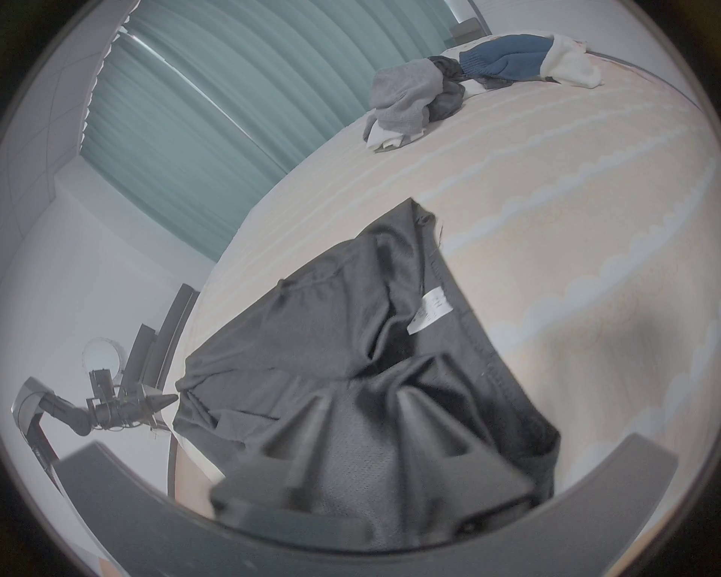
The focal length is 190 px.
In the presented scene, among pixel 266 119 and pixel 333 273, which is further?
pixel 266 119

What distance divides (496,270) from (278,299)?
7.61 inches

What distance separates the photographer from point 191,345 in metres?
0.494

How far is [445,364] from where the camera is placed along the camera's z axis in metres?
0.090

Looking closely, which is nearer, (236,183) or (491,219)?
(491,219)

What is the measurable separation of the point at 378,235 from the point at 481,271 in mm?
88

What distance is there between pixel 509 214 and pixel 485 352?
0.334 feet

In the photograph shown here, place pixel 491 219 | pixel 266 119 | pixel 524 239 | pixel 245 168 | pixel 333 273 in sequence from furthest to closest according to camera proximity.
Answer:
pixel 245 168
pixel 266 119
pixel 333 273
pixel 491 219
pixel 524 239

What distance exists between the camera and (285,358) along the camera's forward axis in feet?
0.507

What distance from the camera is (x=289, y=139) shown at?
3.944 ft

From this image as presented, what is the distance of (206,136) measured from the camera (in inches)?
40.89

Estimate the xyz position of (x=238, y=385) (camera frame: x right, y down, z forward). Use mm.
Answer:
(-152, 121, 205)

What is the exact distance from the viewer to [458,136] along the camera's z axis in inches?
8.06

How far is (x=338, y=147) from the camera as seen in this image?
0.619 meters

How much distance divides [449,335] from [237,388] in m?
0.248

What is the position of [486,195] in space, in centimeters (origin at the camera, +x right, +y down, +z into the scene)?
(10.5, -7.8, 13.6)

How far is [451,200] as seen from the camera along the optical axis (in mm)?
156

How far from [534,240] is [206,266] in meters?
2.873

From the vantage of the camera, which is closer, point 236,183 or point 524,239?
point 524,239

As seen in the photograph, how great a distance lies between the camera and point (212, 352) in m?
0.286

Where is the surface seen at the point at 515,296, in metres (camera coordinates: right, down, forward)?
(0.087, 0.004, 0.092)

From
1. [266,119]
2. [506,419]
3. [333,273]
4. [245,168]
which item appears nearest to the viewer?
[506,419]

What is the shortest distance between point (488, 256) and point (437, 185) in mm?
107
